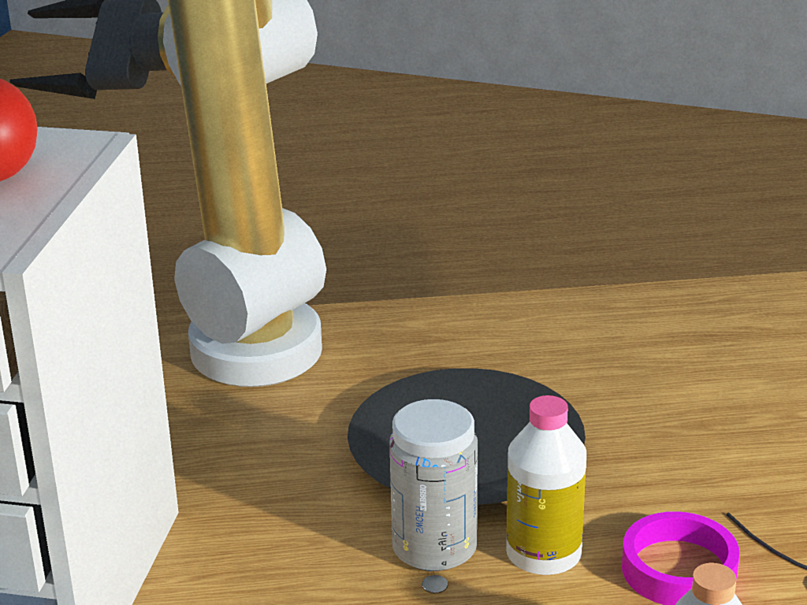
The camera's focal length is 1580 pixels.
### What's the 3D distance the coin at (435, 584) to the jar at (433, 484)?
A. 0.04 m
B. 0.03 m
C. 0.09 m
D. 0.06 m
C. 0.09 m

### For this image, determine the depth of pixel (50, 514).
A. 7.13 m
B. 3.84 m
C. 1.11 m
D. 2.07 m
C. 1.11 m

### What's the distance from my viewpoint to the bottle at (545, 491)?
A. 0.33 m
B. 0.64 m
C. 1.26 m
C. 1.26 m

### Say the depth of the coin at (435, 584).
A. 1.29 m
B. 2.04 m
A. 1.29 m

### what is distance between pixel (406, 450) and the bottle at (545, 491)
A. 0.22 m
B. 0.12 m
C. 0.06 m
B. 0.12 m

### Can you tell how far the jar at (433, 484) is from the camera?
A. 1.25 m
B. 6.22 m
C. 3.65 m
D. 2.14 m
A. 1.25 m

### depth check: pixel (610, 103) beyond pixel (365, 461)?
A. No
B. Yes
B. Yes

